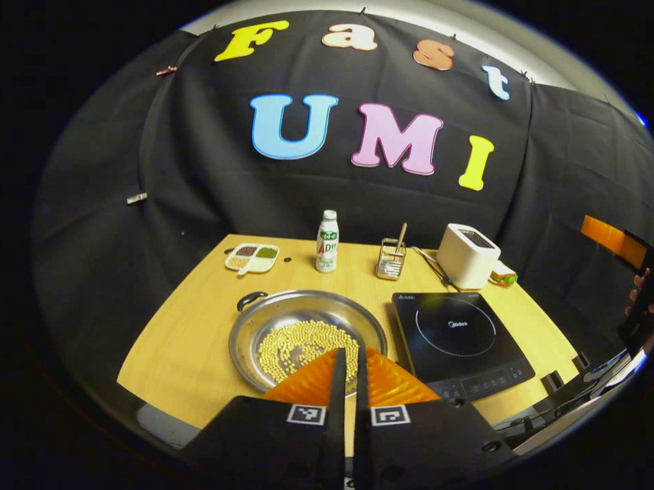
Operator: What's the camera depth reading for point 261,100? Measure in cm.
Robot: 63.8 centimetres.
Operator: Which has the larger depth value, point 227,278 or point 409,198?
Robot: Point 409,198.
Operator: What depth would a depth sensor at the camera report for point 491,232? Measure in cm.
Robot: 93.3 centimetres.
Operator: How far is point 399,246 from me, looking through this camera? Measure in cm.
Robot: 67.2 centimetres.
